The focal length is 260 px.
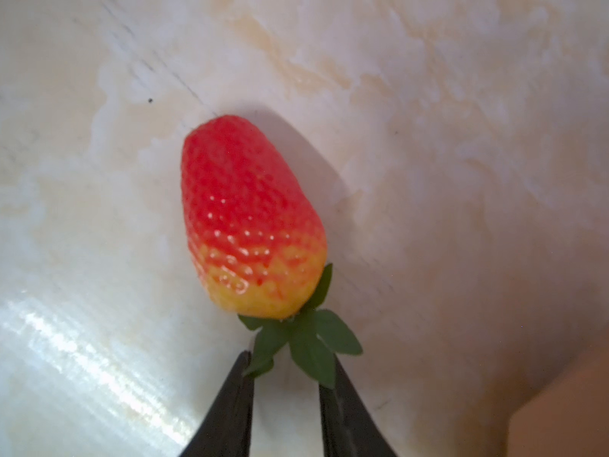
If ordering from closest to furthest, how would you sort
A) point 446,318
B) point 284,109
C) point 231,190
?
point 231,190
point 284,109
point 446,318

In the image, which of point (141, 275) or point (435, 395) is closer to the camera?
point (141, 275)

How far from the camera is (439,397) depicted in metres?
0.120

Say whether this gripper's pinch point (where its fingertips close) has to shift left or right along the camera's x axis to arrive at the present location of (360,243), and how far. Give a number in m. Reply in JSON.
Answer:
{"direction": "right", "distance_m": 0.029}

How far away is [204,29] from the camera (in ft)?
0.290

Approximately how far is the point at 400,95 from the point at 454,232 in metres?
0.061

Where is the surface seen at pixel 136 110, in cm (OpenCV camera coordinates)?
(-5.9, -3.8, 8.4)

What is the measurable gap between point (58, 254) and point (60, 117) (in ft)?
0.139

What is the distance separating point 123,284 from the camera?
0.280ft

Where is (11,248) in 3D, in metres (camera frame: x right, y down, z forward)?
(-0.095, 0.006, 0.077)

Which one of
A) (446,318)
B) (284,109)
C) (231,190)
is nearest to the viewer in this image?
(231,190)

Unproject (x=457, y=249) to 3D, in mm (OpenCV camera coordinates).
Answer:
(67, 9, 119)

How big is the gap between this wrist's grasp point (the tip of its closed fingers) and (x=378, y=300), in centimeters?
4.4

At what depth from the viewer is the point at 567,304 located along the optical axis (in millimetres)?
136

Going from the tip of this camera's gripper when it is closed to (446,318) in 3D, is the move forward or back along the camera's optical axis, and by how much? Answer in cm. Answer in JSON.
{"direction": "forward", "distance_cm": 2.3}

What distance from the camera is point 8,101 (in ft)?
0.244

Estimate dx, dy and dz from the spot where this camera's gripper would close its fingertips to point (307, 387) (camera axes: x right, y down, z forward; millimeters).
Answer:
(7, 11, 8)

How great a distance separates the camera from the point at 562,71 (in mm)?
131

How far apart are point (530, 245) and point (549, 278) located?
0.063ft

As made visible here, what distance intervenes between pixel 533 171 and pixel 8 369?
0.726 feet

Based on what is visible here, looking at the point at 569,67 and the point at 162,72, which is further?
the point at 569,67

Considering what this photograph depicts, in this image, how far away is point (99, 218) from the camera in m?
0.083

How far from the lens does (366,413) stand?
7.0cm

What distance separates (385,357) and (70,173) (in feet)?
0.444

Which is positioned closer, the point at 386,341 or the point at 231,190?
the point at 231,190

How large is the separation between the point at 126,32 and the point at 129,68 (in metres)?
0.012

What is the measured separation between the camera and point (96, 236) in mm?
83
